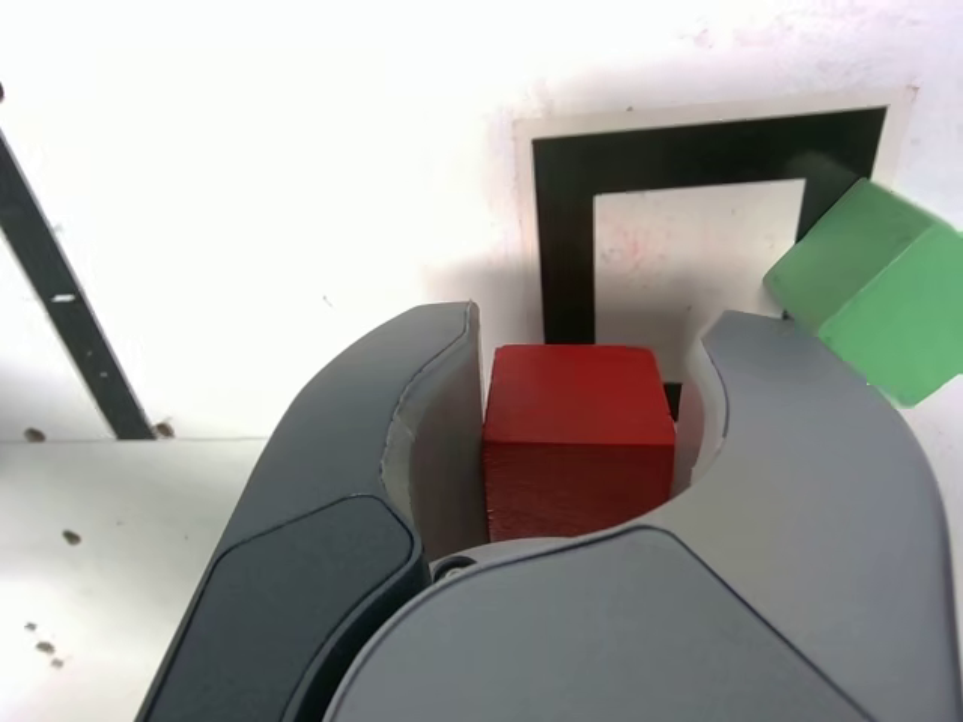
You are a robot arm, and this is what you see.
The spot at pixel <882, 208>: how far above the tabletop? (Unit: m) 0.019 metres.
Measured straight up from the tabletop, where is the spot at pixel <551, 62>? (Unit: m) 0.000 metres.
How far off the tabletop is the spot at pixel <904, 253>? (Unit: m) 0.042 metres.
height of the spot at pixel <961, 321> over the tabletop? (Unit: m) 0.044 metres.
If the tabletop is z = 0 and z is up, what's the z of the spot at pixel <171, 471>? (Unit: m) 0.000 metres.
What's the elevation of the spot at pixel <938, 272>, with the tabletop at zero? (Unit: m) 0.043 metres.
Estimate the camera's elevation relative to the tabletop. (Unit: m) 0.183 metres.
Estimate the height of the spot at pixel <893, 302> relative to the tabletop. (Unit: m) 0.044 metres.
